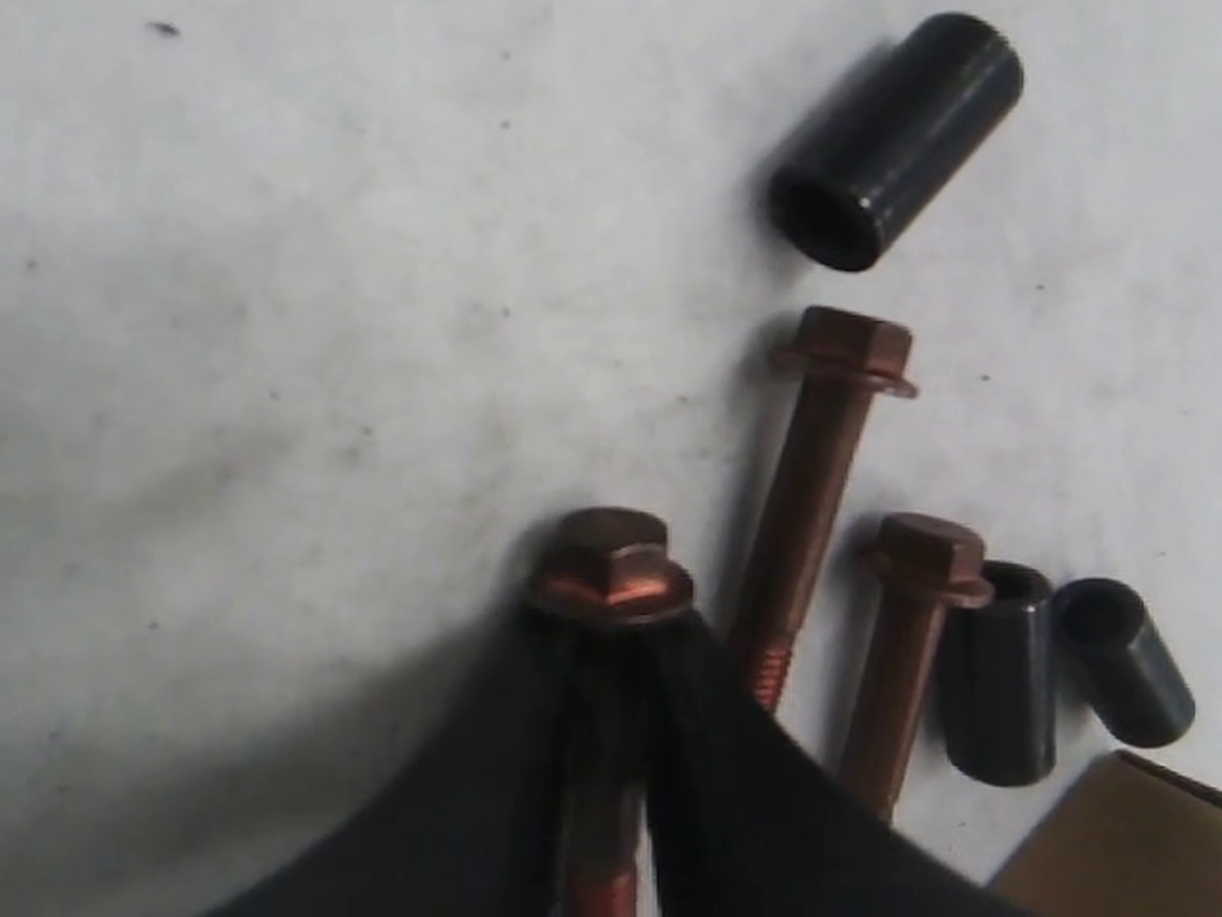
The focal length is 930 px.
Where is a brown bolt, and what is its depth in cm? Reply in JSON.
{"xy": [850, 354], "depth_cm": 11.9}
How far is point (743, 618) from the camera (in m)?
0.130
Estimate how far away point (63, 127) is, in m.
0.083
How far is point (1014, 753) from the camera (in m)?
0.153
